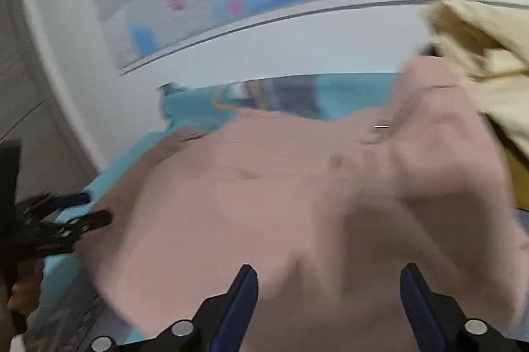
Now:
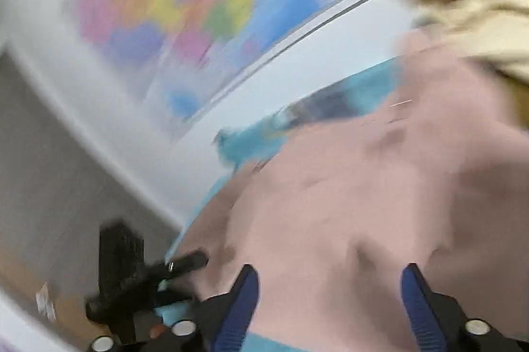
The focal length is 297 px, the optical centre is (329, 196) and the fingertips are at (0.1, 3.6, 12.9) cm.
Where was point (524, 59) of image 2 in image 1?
out of view
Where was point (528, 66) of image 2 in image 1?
out of view
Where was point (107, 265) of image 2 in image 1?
[2, 208]
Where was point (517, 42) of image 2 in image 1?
out of view
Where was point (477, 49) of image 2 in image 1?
[485, 106]
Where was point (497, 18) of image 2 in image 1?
[521, 83]
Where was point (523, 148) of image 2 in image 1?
[510, 223]
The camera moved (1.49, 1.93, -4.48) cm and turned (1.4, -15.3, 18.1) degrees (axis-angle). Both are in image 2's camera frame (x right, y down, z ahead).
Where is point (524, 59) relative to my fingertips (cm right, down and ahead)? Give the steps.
In image 1: out of view, so can't triangulate
Estimated depth ≈ 16.7 cm
Right of the camera ≈ 14.4 cm
Down from the camera ≈ -10.1 cm
Offset = (right, down, depth) − fingertips = (14.4, -10.1, 16.7) − (0.1, 3.6, 12.9) = (14.3, -13.7, 3.8) cm
Between the fingers? no
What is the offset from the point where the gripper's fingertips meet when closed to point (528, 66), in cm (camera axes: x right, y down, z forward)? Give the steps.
In image 1: out of view, so can't triangulate
Estimated depth ≈ 17.0 cm
Right of the camera ≈ 15.0 cm
Down from the camera ≈ -9.8 cm
Offset = (right, down, depth) − fingertips = (15.0, -9.8, 17.0) − (0.1, 3.6, 12.9) = (14.9, -13.4, 4.1) cm
Between the fingers? no
